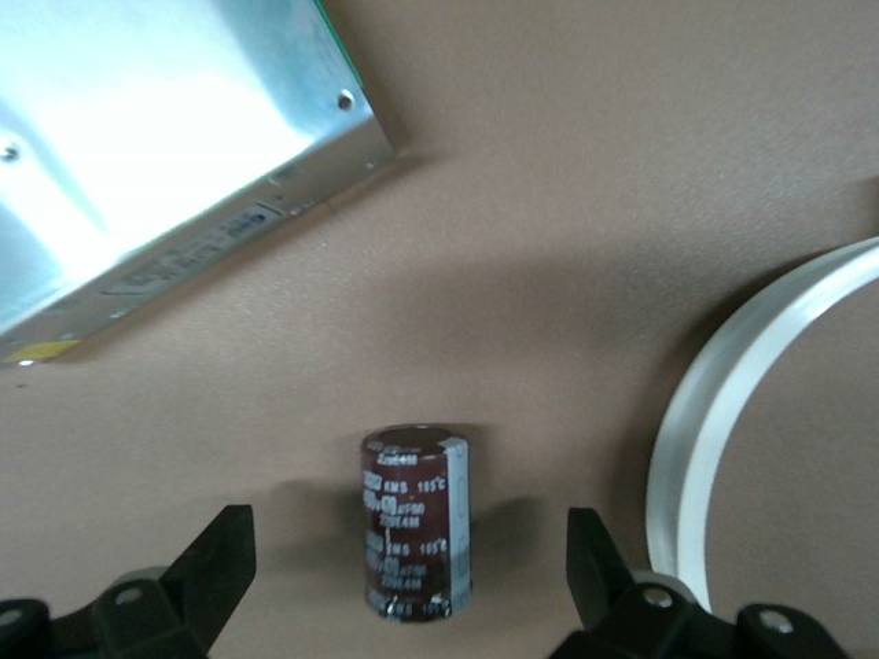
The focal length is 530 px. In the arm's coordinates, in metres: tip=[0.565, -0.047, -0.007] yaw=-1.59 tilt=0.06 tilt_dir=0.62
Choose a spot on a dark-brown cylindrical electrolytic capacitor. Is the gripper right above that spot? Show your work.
Dark-brown cylindrical electrolytic capacitor: pixel (414, 521)
Going straight down, the gripper lands at: (410, 536)
Offset right in the picture ≈ 0.004 m
Offset up in the picture ≈ 0.016 m
Picture right, in the arm's axes = (cos(yaw), sin(yaw)) = (cos(-1.59), sin(-1.59)) = (-0.019, -1.000)
Picture up, in the arm's axes = (-sin(yaw), cos(yaw)) = (1.000, -0.019)
Move = offset right × picture right + offset up × picture up = 0.004 × (-0.019, -1.000) + 0.016 × (1.000, -0.019) = (0.016, -0.004) m
Target = tip + move = (0.565, -0.047) + (0.016, -0.004) = (0.581, -0.051) m
Length of the move = √(0.016² + (-0.004)²) = 0.016 m
Lined up (within 0.02 m)? 0.016 < 0.02, so yes
